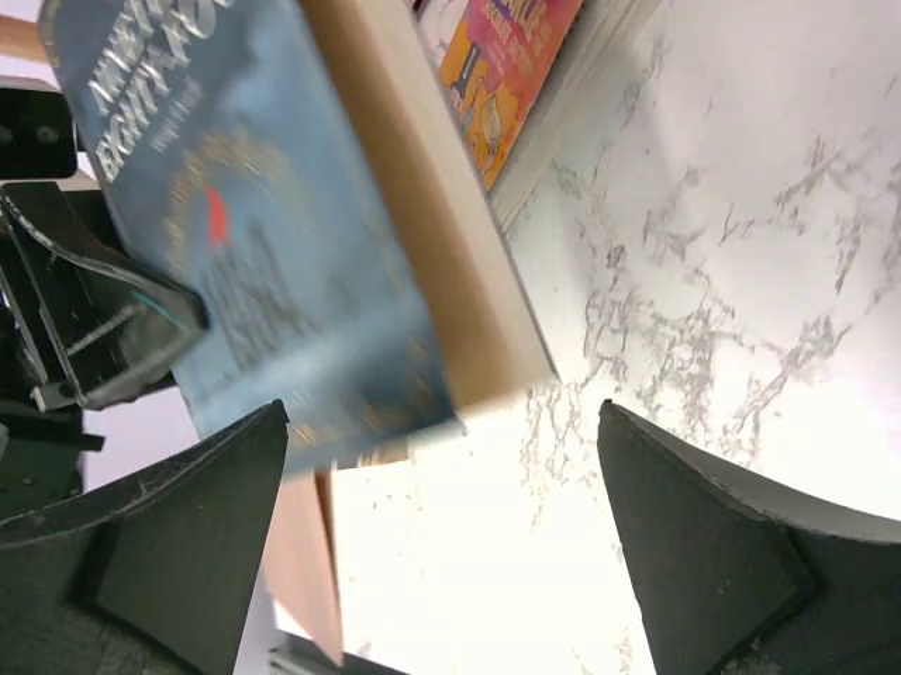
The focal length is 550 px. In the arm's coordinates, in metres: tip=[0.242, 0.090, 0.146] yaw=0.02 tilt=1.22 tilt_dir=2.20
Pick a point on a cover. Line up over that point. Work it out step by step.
Cover: at (232, 172)
Spot straight below the gripper: (440, 415)
Gap right in the picture: about -0.045 m
Gap up in the picture: about 0.071 m
Picture right, in the arm's axes = (cos(yaw), sin(yaw)) = (cos(0.02), sin(0.02)) = (1.000, 0.020)
Picture up, in the arm's axes = (-sin(yaw), cos(yaw)) = (-0.020, 1.000)
Move = gap right * picture right + gap up * picture up = -0.045 * (1.000, 0.020) + 0.071 * (-0.020, 1.000) = (-0.046, 0.070) m
Target = tip + move = (0.242, 0.090) + (-0.046, 0.070) = (0.196, 0.160) m
Distance to move = sqrt((-0.046)^2 + 0.070^2) = 0.084 m
Lined up already (within 0.02 m)? 0.084 >= 0.02, so no
